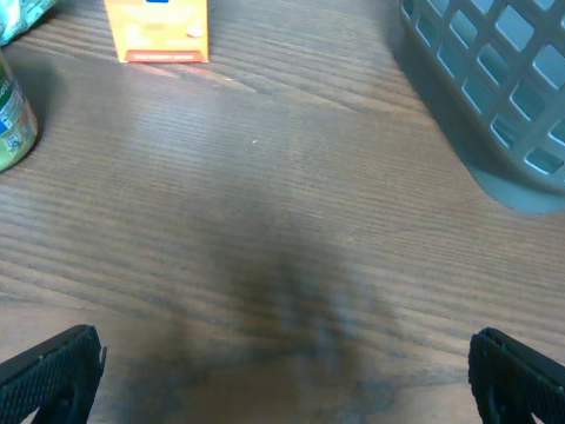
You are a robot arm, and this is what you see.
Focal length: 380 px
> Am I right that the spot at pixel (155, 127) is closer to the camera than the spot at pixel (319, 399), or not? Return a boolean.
False
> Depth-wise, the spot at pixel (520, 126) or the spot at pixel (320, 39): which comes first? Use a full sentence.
Of the spot at pixel (320, 39) and the spot at pixel (520, 126), the one nearer the lens is the spot at pixel (520, 126).
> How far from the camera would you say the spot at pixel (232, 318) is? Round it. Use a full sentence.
From where the picture was taken, the spot at pixel (232, 318) is about 8 in away.
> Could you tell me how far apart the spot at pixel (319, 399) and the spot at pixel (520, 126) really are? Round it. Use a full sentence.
distance from the spot at pixel (319, 399) to the spot at pixel (520, 126) is roughly 7 in
